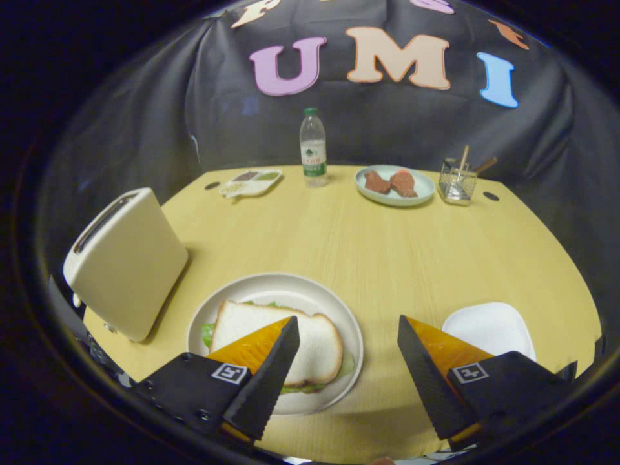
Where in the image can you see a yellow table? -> <377, 252>
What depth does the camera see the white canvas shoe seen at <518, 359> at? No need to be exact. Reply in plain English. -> No white canvas shoe in view, so I can't say.
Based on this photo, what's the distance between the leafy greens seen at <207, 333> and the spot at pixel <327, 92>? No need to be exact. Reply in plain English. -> My estimate is 86 cm.
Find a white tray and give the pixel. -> <493, 326>
